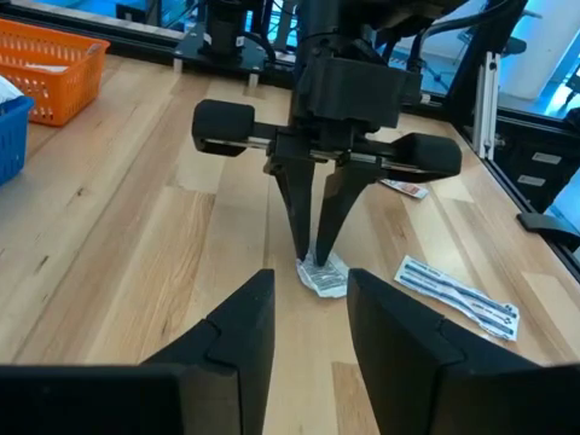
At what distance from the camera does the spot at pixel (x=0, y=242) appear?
The spot at pixel (x=0, y=242) appears at a camera distance of 25.0 centimetres.
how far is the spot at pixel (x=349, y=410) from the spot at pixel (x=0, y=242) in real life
distance from the spot at pixel (x=0, y=242) to the spot at pixel (x=349, y=410) is roughly 24.4 centimetres
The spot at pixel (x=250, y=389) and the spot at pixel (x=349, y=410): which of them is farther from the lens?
Between the spot at pixel (x=250, y=389) and the spot at pixel (x=349, y=410), the one lying at greater depth is the spot at pixel (x=349, y=410).
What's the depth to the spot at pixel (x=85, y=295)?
The estimated depth of the spot at pixel (x=85, y=295) from the camera is 23.3 centimetres.
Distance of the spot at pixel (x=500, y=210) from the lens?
Relative to the camera, the spot at pixel (x=500, y=210) sits at a depth of 43.1 centimetres.
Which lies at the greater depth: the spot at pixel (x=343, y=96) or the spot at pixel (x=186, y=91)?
Of the two, the spot at pixel (x=343, y=96) and the spot at pixel (x=186, y=91), the farther is the spot at pixel (x=186, y=91).
